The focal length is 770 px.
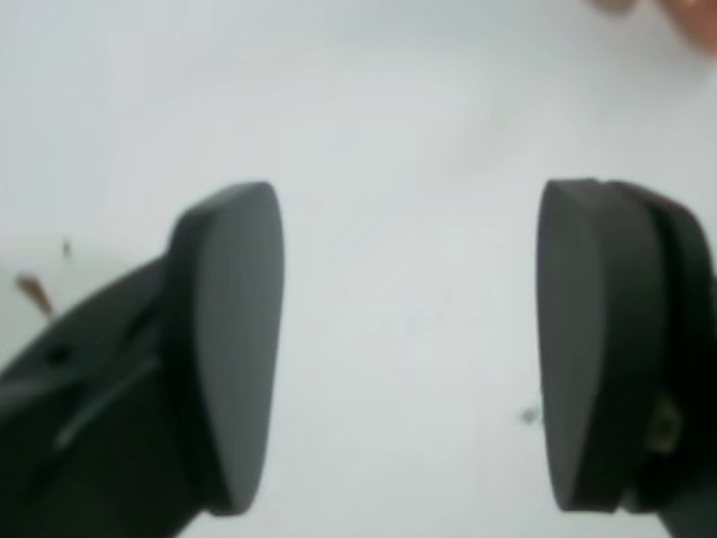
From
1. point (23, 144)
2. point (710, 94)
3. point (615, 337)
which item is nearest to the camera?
point (615, 337)

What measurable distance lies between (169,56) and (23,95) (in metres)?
0.031

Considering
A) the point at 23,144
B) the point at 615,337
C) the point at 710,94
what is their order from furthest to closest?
the point at 710,94 > the point at 23,144 > the point at 615,337

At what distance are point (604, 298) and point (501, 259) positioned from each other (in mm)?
122

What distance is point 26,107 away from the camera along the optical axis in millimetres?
168

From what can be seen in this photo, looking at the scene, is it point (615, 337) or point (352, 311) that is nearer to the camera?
point (615, 337)

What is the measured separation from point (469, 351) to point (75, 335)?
12.6 cm

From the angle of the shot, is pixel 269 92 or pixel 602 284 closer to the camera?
pixel 602 284

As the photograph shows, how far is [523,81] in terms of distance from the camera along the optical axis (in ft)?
0.687

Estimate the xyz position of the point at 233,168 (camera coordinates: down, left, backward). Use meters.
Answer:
(-0.023, 0.028, -0.179)

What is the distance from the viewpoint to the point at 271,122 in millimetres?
184

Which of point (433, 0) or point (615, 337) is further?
point (433, 0)

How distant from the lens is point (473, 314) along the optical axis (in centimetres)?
19.9

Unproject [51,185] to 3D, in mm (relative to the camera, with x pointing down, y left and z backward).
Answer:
(-17, 63, -167)

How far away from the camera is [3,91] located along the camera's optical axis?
0.167 m

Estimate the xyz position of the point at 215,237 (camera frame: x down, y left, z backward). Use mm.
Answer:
(-4, 17, -93)

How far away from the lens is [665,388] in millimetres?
82

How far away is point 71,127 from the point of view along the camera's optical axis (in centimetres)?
17.0

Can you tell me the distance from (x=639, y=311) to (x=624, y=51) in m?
0.166

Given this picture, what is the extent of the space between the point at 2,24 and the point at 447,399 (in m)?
0.130

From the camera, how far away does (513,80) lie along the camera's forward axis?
0.684ft

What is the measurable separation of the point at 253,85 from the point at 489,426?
10.2 centimetres

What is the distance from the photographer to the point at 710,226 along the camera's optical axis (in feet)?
0.755
